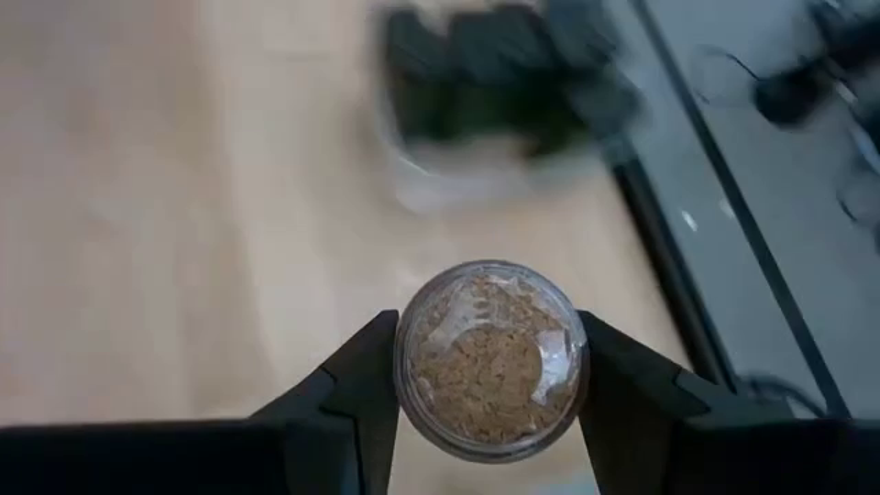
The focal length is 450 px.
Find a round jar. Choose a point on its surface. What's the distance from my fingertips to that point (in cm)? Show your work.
Where the fingertips would meet: at (485, 326), depth ≈ 10.9 cm
Round jar: at (490, 360), depth ≈ 7.8 cm
Forward = object depth - fingertip depth = 7.8 - 10.9 = -3.1 cm
Right of the fingertips ≈ -0.2 cm
Down from the fingertips ≈ 0.1 cm
Straight-line distance = sqrt(forward^2 + right^2 + down^2) = sqrt((-3.1)^2 + (-0.2)^2 + 0.1^2) = 3.1 cm
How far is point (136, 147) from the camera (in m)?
0.301
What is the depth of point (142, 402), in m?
0.259
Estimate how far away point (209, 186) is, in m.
0.304
